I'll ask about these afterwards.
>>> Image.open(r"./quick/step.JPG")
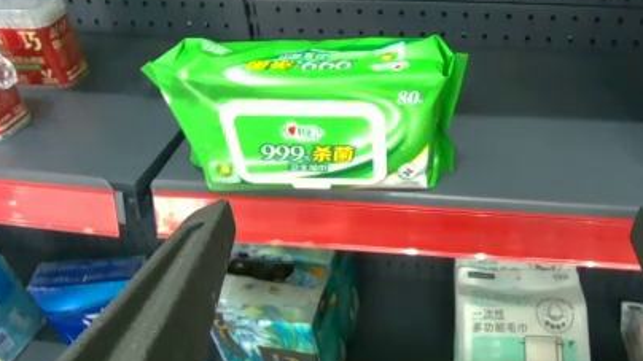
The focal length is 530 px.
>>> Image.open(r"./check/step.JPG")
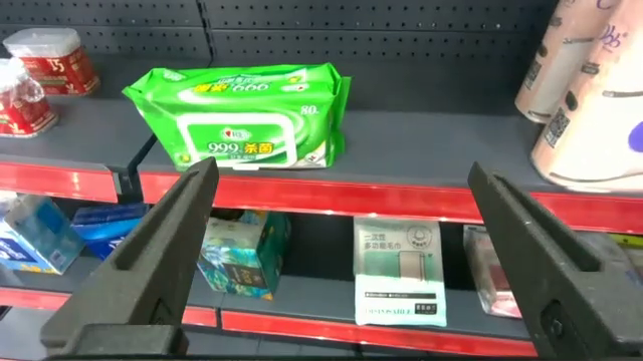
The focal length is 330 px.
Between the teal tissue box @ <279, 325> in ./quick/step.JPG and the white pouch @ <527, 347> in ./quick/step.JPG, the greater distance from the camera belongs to the white pouch.
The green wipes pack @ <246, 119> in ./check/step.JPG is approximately 105 mm in width.
